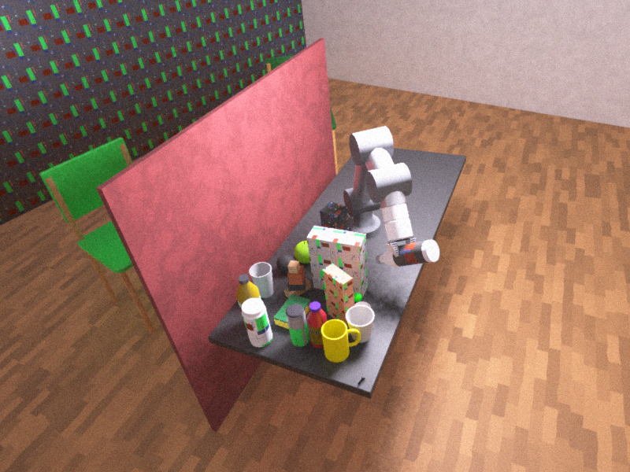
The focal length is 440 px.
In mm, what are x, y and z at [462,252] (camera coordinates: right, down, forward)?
(852, 98, 2530)

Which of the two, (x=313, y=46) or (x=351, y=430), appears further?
(x=313, y=46)

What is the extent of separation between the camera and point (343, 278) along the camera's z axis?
1227 millimetres

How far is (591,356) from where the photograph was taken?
6.277 ft

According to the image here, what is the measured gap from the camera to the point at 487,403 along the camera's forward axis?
1793mm

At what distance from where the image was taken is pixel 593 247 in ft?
8.043

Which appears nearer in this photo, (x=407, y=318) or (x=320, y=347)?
(x=320, y=347)

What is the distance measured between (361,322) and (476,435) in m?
0.807

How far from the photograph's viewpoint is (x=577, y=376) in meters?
1.847

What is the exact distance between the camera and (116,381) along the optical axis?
2074 mm

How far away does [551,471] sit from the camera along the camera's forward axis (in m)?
1.567

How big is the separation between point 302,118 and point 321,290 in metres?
0.891

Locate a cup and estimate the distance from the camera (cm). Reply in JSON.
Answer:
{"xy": [361, 318], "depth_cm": 130.0}

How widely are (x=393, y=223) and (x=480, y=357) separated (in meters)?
1.026

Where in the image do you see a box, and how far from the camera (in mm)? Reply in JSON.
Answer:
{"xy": [339, 254], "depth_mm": 1334}

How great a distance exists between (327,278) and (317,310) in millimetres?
106

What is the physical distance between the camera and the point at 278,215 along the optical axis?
1957mm

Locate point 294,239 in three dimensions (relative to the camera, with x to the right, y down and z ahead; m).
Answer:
(-0.081, 0.014, 1.698)

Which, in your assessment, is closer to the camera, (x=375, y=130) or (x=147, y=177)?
(x=147, y=177)

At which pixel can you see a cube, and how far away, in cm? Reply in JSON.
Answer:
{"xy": [297, 277], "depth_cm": 139.9}
